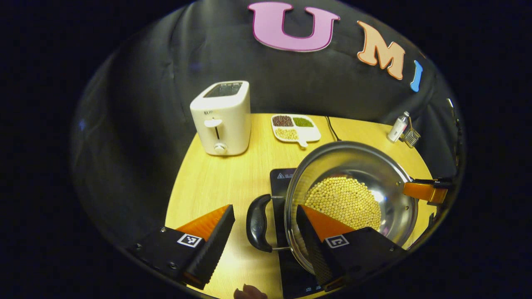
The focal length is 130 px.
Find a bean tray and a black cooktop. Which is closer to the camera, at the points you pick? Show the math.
Bean tray: pixel (295, 128), depth ≈ 41.6 cm
Black cooktop: pixel (279, 178), depth ≈ 23.4 cm
Comparison: 23.4 < 41.6
Closer to the camera: black cooktop
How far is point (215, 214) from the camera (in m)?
0.11
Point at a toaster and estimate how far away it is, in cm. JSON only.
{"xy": [222, 118], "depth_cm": 23.2}
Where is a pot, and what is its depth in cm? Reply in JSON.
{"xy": [353, 199], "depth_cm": 19.1}
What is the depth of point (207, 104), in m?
0.22
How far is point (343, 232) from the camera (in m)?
0.07
